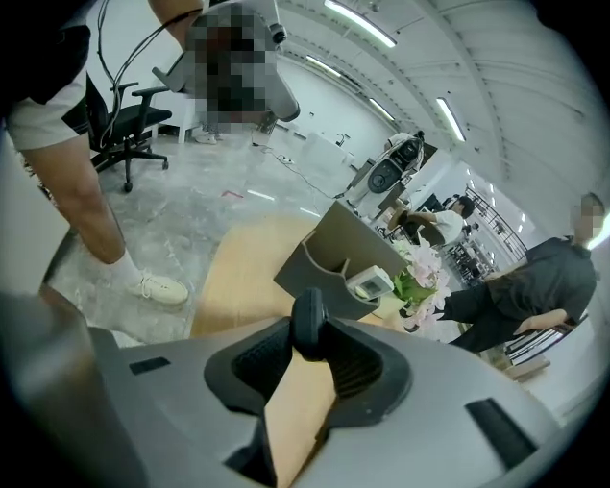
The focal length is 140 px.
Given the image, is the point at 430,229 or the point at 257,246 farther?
the point at 430,229

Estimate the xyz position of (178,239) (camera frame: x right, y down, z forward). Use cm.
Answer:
(-66.6, -2.4, 62.5)

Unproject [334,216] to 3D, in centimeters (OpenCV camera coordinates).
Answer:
(4.7, -4.4, 22.6)

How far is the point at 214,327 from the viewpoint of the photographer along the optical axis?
16.7 cm

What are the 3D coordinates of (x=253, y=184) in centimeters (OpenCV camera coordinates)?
(-48.9, -55.6, 127.5)

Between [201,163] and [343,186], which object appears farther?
[343,186]

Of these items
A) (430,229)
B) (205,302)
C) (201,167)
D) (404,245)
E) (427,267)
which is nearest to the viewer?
(205,302)

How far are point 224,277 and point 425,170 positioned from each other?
5.502 metres

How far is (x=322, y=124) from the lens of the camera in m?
4.579

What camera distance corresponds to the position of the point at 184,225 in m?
0.693

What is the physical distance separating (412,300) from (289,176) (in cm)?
190.3

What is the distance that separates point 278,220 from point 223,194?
0.890m

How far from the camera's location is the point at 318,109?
419.2 centimetres

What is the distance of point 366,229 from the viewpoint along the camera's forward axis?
215 millimetres

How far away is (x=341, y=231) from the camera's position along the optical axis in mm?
232

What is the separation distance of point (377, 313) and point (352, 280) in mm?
181

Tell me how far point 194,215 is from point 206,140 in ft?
4.834

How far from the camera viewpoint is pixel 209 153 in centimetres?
129.6

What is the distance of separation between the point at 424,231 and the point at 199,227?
1.992 metres

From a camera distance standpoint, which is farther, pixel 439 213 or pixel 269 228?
pixel 439 213

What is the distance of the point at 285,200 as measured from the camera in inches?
53.67

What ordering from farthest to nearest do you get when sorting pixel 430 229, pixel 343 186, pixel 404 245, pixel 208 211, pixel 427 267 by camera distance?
1. pixel 343 186
2. pixel 430 229
3. pixel 208 211
4. pixel 404 245
5. pixel 427 267

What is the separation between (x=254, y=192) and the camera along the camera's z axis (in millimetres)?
1201
